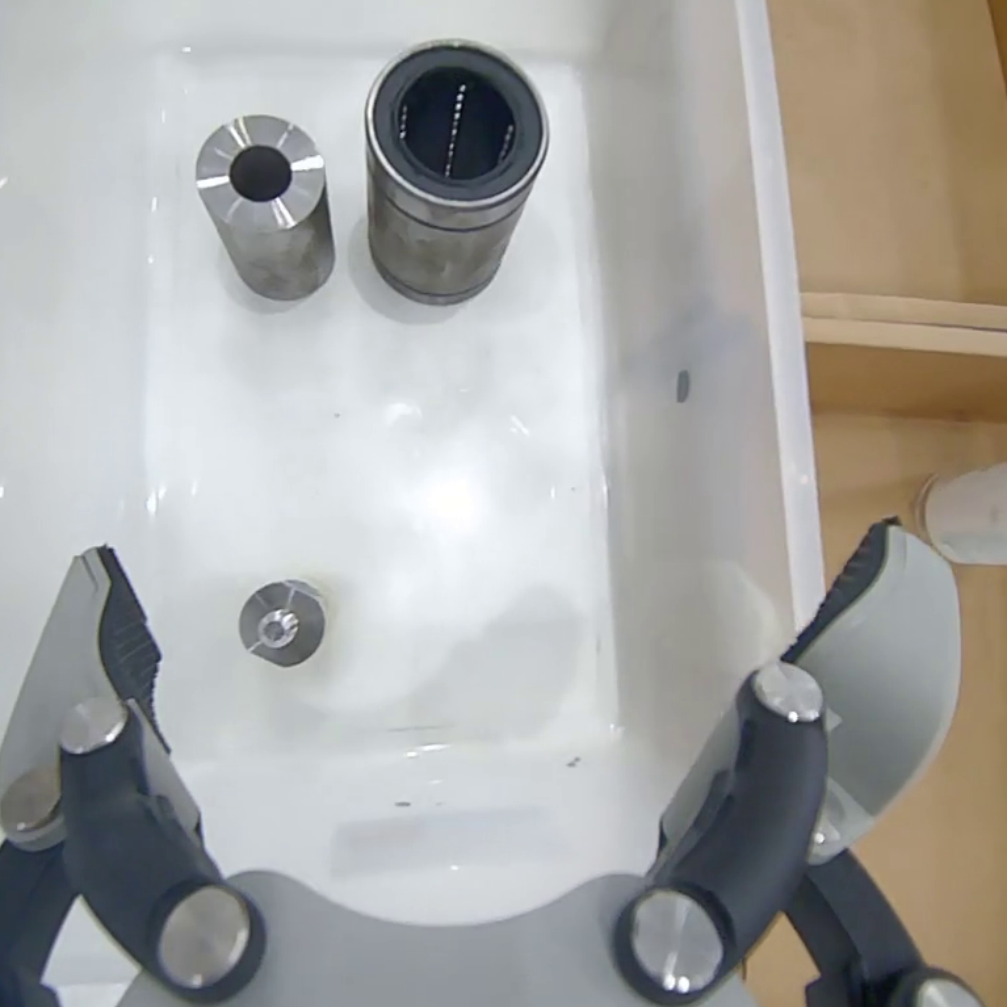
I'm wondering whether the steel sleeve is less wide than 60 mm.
Yes.

